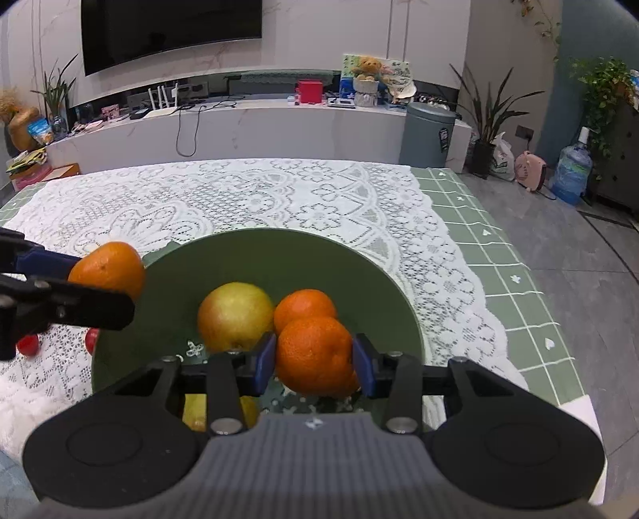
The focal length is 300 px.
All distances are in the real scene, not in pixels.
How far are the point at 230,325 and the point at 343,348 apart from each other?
3.40 inches

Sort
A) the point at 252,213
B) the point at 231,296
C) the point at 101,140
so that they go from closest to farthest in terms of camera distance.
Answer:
1. the point at 231,296
2. the point at 252,213
3. the point at 101,140

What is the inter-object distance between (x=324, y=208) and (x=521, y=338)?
0.302 metres

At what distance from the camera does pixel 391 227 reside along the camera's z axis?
38.8 cm

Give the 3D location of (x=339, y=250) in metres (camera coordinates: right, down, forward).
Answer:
(0.018, -0.013, 0.219)

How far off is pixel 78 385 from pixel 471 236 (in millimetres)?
500

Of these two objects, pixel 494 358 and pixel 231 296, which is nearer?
pixel 231 296

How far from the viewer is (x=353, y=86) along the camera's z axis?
1470mm

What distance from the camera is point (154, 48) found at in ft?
3.897

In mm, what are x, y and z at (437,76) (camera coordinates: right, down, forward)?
(737, -1162, 1428)

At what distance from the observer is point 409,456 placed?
0.143 ft

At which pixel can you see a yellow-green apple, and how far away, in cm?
[235, 316], 19.7 cm

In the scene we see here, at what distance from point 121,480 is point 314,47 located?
1.834 meters

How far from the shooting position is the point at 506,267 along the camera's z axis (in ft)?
1.100

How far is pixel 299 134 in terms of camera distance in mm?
1466

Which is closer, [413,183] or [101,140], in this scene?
[413,183]

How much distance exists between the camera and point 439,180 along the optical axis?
0.518 m

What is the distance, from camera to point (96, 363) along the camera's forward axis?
134mm
